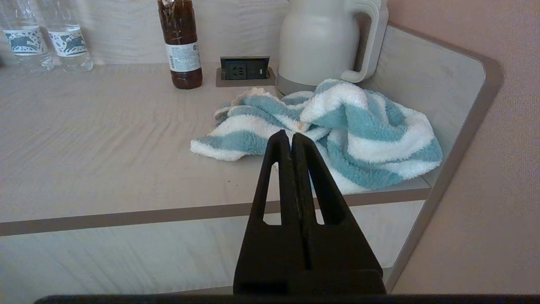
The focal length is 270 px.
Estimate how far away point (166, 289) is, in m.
0.378
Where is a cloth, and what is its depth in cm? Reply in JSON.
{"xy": [333, 126], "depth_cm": 32.2}
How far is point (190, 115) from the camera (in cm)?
47.8
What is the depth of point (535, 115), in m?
0.236
